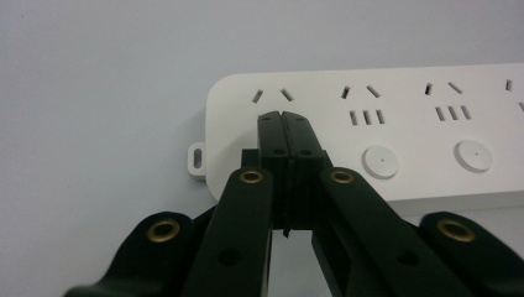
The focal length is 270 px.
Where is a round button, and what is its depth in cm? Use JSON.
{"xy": [378, 157], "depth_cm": 11.4}
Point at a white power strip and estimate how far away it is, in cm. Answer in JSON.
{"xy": [419, 126], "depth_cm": 12.3}
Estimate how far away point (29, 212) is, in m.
0.129
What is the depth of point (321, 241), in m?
0.079
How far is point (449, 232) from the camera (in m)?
0.061
